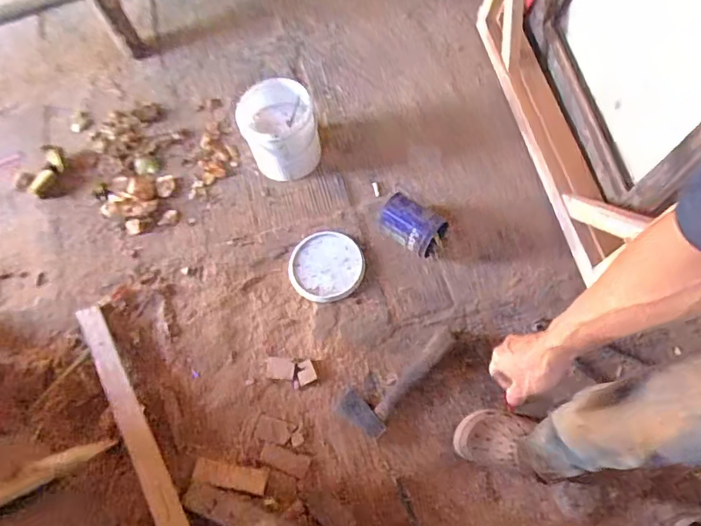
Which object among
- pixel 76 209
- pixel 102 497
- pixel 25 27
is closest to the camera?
pixel 102 497

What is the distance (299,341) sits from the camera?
121.7 cm

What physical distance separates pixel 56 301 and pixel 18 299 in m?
0.095

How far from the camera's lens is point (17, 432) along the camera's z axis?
3.437 ft

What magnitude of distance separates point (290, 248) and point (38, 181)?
70.4 cm

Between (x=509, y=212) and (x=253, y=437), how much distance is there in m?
0.784

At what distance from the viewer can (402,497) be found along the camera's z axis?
108.4 centimetres

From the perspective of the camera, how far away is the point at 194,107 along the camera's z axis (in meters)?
1.474

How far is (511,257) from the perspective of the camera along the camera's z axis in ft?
3.884

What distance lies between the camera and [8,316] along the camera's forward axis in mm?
1234

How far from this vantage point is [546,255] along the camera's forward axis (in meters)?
1.174

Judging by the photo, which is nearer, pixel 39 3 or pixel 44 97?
pixel 39 3

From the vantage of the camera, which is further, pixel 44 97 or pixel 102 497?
pixel 44 97

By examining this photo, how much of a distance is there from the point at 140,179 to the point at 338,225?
1.743 feet

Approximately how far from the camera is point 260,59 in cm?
148.7

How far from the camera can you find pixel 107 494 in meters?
1.010

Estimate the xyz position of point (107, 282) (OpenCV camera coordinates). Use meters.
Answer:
(-0.595, 0.048, 1.251)

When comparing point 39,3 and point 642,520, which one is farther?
point 39,3

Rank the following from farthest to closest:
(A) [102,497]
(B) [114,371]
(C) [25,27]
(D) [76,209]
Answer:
(C) [25,27] > (D) [76,209] > (B) [114,371] > (A) [102,497]

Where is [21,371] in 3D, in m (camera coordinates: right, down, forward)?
(-0.765, 0.253, 1.185)

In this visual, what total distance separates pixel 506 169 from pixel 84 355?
112.2 cm

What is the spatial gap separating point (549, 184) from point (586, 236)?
152 millimetres

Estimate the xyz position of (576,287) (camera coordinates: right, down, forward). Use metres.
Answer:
(0.514, 0.055, 1.161)
